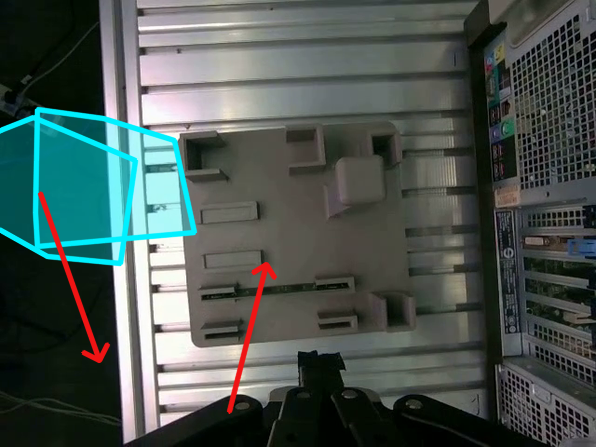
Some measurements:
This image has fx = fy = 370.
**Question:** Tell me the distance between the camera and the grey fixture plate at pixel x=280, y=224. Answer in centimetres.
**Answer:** 36.0 cm.

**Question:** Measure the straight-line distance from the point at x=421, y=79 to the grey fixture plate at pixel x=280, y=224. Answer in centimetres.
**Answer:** 20.7 cm.

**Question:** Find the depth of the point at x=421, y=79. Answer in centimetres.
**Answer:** 37.4 cm.

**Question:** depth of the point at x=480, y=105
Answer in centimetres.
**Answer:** 35.5 cm.

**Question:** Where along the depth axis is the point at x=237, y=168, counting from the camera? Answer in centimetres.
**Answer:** 36.0 cm.

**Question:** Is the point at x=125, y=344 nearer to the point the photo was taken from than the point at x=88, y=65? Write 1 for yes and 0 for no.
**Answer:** 1

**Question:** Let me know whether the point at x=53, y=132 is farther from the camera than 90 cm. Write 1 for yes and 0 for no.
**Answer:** 1

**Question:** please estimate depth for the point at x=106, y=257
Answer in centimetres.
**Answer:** 117.1 cm.

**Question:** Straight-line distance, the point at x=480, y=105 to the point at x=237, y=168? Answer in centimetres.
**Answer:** 24.4 cm.

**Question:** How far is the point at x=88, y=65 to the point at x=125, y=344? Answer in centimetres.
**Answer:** 117.1 cm.

